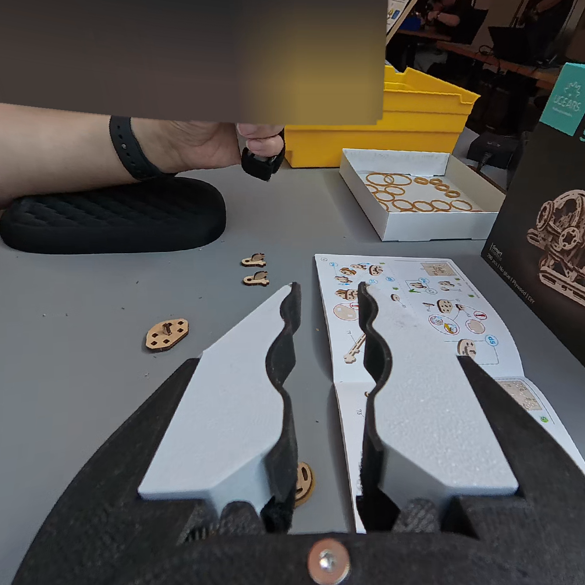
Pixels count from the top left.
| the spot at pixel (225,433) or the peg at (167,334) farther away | the peg at (167,334) |
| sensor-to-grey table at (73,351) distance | 9.6in |
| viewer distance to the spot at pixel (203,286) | 11.8in |
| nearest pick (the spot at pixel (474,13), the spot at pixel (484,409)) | the spot at pixel (484,409) |
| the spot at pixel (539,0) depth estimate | 135.0in |
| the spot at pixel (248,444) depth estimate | 2.8in |
